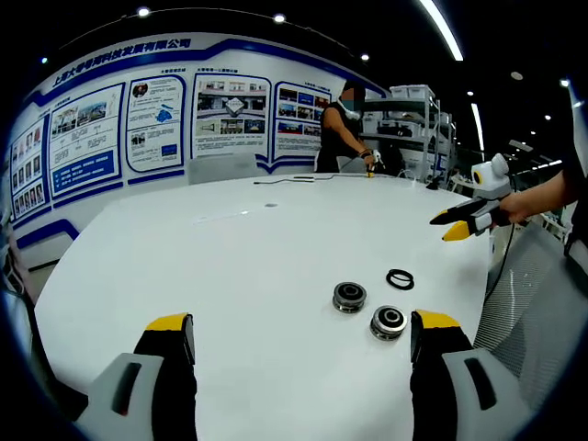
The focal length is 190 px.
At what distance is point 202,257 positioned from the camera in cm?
31.2

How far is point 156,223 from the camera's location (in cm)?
43.7

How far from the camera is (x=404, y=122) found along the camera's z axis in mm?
2052

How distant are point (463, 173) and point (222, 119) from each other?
5.824m

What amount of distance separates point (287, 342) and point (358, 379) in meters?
0.084

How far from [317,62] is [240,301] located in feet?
10.288

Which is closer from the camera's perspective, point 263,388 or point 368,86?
point 263,388

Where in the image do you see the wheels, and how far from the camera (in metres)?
[349, 297], 0.218 metres

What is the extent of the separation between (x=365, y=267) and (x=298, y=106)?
2.583 m

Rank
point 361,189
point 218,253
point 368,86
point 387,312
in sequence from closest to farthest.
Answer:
point 387,312 < point 218,253 < point 361,189 < point 368,86

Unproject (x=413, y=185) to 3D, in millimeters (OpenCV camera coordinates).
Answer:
(898, -315, 1320)

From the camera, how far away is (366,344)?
0.562 ft

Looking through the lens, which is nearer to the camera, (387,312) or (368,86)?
(387,312)

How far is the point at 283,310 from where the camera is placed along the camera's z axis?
218 mm

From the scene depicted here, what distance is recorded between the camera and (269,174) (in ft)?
8.040

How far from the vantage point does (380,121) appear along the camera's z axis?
2.314 m

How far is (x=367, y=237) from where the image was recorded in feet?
1.376

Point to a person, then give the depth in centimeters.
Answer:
(341, 128), 142.3 centimeters

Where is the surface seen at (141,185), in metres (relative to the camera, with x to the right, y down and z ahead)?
(-1.688, -0.428, 1.538)
